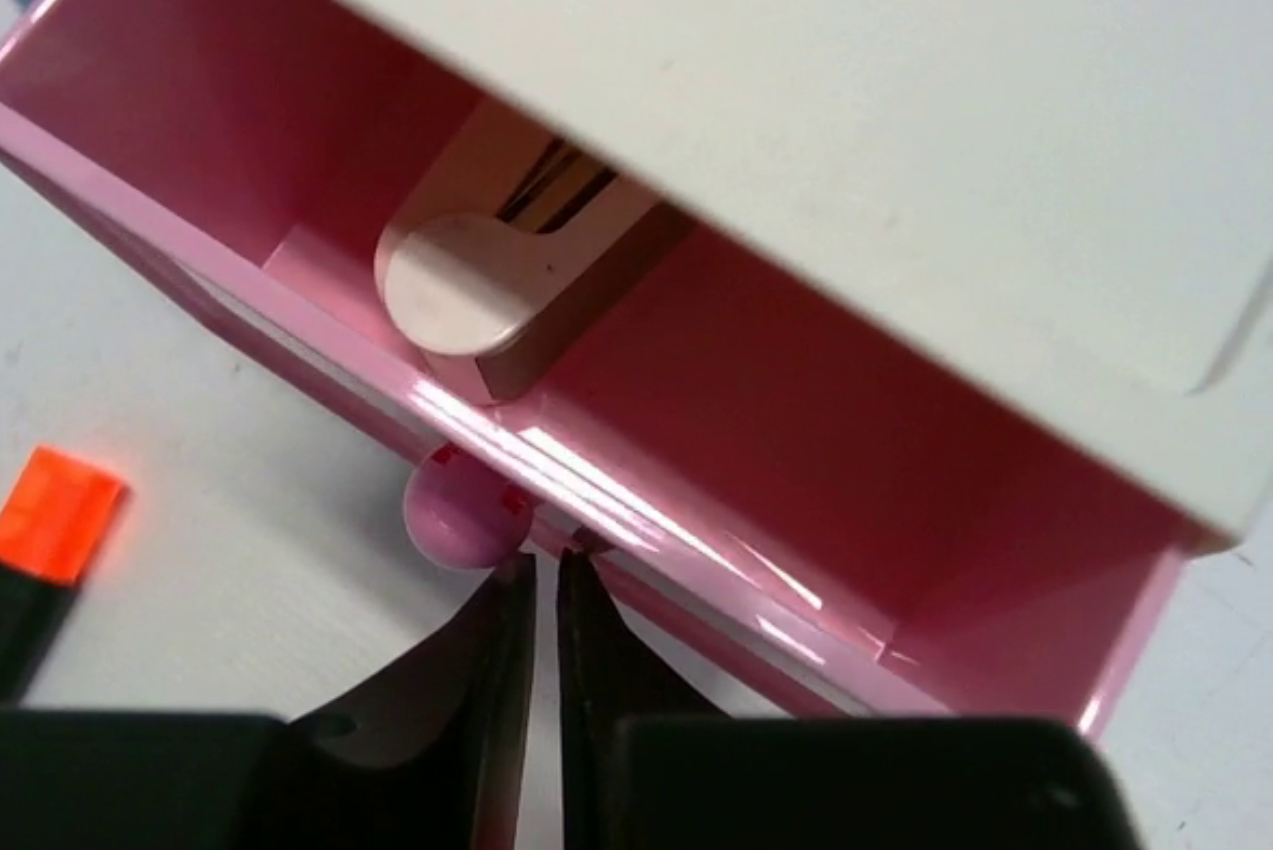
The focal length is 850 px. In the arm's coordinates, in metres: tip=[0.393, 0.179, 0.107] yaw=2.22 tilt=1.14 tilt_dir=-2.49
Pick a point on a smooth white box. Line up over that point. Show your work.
Smooth white box: pixel (863, 122)
Where the gripper would land: (546, 574)
Gap right in the image ~ 0.039 m
Gap up in the image ~ 0.041 m
Image right, in the arm's axes = (cos(yaw), sin(yaw)) = (cos(2.22), sin(2.22)) = (-0.605, 0.797)
Image up, in the arm's axes = (-sin(yaw), cos(yaw)) = (-0.797, -0.605)
Move = gap right * image right + gap up * image up = 0.039 * (-0.605, 0.797) + 0.041 * (-0.797, -0.605) = (-0.056, 0.006) m
New position = tip + move = (0.393, 0.179) + (-0.056, 0.006) = (0.337, 0.185) m
Distance to move = sqrt((-0.056)**2 + 0.006**2) = 0.056 m
Already lined up (within 0.02 m)? 0.056 >= 0.02, so no
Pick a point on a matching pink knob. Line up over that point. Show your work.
Matching pink knob: pixel (457, 522)
Where the gripper would land: (546, 574)
Gap right in the image ~ -0.015 m
Gap up in the image ~ 0.008 m
Image right, in the arm's axes = (cos(yaw), sin(yaw)) = (cos(2.22), sin(2.22)) = (-0.605, 0.797)
Image up, in the arm's axes = (-sin(yaw), cos(yaw)) = (-0.797, -0.605)
Move = gap right * image right + gap up * image up = -0.015 * (-0.605, 0.797) + 0.008 * (-0.797, -0.605) = (0.003, -0.017) m
New position = tip + move = (0.393, 0.179) + (0.003, -0.017) = (0.396, 0.162) m
Distance to move = sqrt(0.003**2 + (-0.017)**2) = 0.017 m
Already lined up (within 0.02 m)? 0.017 < 0.02, so yes
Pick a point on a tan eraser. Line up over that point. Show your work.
Tan eraser: pixel (483, 284)
Where the gripper would land: (546, 574)
Gap right in the image ~ -0.009 m
Gap up in the image ~ 0.042 m
Image right, in the arm's axes = (cos(yaw), sin(yaw)) = (cos(2.22), sin(2.22)) = (-0.605, 0.797)
Image up, in the arm's axes = (-sin(yaw), cos(yaw)) = (-0.797, -0.605)
Move = gap right * image right + gap up * image up = -0.009 * (-0.605, 0.797) + 0.042 * (-0.797, -0.605) = (-0.028, -0.033) m
New position = tip + move = (0.393, 0.179) + (-0.028, -0.033) = (0.365, 0.146) m
Distance to move = sqrt((-0.028)**2 + (-0.033)**2) = 0.043 m
Already lined up (within 0.02 m)? 0.043 >= 0.02, so no
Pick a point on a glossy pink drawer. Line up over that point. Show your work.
Glossy pink drawer: pixel (755, 446)
Where the gripper would land: (546, 574)
Gap right in the image ~ 0.039 m
Gap up in the image ~ 0.027 m
Image right, in the arm's axes = (cos(yaw), sin(yaw)) = (cos(2.22), sin(2.22)) = (-0.605, 0.797)
Image up, in the arm's axes = (-sin(yaw), cos(yaw)) = (-0.797, -0.605)
Move = gap right * image right + gap up * image up = 0.039 * (-0.605, 0.797) + 0.027 * (-0.797, -0.605) = (-0.045, 0.015) m
New position = tip + move = (0.393, 0.179) + (-0.045, 0.015) = (0.348, 0.194) m
Distance to move = sqrt((-0.045)**2 + 0.015**2) = 0.047 m
Already lined up (within 0.02 m)? 0.047 >= 0.02, so no
